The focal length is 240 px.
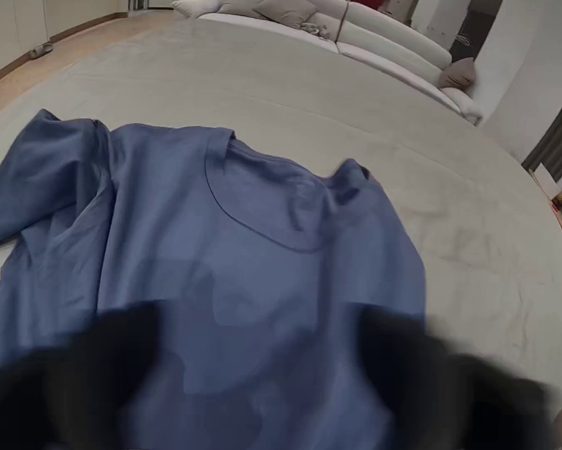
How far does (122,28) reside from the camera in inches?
68.02

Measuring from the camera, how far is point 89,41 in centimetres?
137.7

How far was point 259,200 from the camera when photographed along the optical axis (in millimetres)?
195

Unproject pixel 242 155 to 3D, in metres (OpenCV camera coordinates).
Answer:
(-0.036, -0.064, 0.209)

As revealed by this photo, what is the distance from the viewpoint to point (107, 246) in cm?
13.3

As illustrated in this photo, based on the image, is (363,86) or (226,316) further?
(363,86)

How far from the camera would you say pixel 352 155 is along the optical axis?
280 millimetres

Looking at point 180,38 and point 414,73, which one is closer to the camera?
point 180,38

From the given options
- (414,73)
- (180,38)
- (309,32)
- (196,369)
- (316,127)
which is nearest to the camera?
(196,369)

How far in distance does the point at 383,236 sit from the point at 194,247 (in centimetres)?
14.6

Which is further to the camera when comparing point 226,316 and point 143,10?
point 143,10

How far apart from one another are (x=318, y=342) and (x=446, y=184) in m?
0.34

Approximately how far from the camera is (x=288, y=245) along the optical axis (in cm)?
17.7

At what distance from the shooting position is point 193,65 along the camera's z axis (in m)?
0.33

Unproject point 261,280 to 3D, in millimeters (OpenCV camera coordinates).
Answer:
(-12, 36, 151)

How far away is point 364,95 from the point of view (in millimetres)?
434

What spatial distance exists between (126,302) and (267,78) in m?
0.39

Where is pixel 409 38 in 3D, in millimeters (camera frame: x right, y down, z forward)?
(1230, -1643, 1491)

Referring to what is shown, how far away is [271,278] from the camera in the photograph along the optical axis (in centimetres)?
15.2

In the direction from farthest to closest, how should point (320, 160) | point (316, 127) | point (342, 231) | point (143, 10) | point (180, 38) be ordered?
1. point (143, 10)
2. point (180, 38)
3. point (316, 127)
4. point (320, 160)
5. point (342, 231)

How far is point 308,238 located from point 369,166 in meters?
0.15

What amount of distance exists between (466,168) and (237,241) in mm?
502

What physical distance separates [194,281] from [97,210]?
0.311ft
